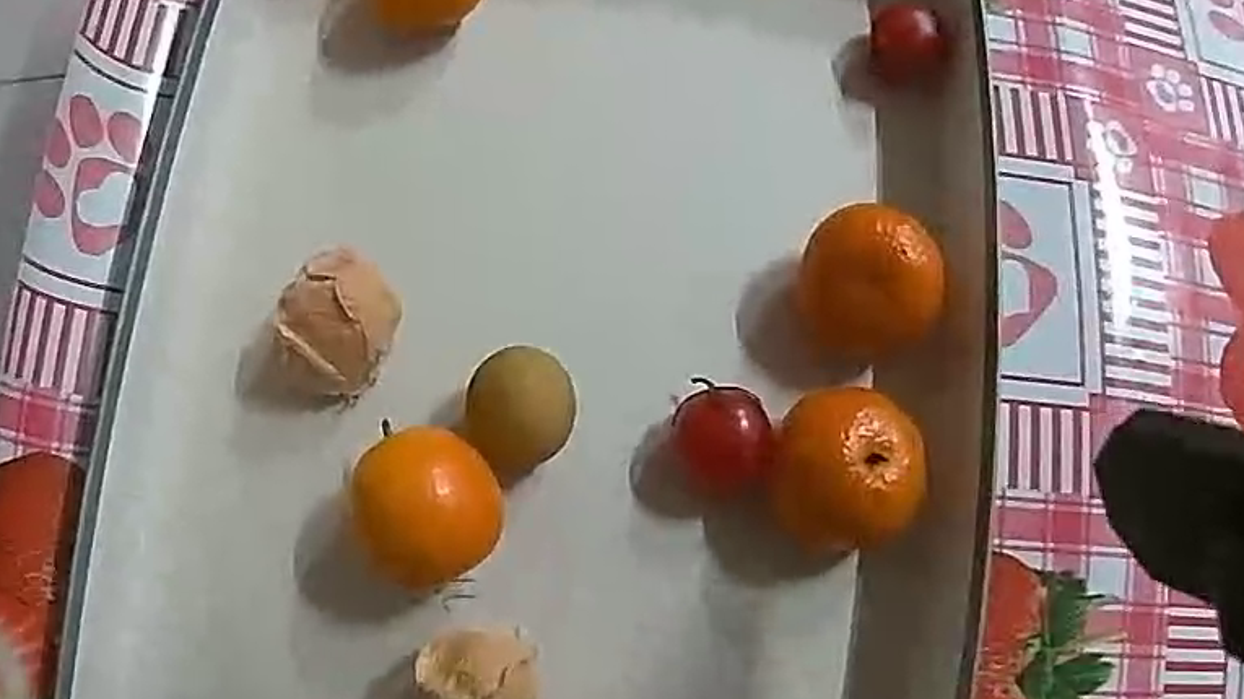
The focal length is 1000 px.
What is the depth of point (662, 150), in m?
0.257
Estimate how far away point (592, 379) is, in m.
0.249
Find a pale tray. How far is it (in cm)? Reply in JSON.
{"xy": [602, 176], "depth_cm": 25.7}
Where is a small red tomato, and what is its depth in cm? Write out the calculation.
Pixel: (719, 433)
Endpoints: (711, 492), (730, 386)
Size in the image = √((730 − 711)² + (492 − 386)²) = 108 px
True size ≈ 2.5 cm
Depth = focal length × true size ÷ size in the image = 1000 × 2.5 ÷ 108 = 23.1 cm
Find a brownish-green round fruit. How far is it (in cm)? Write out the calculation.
Pixel: (521, 403)
Endpoints: (475, 447), (563, 368)
Size in the image = √((563 − 475)² + (447 − 368)²) = 118 px
True size ≈ 2.7 cm
Depth = focal length × true size ÷ size in the image = 1000 × 2.7 ÷ 118 = 22.9 cm
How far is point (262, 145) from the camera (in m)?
0.268
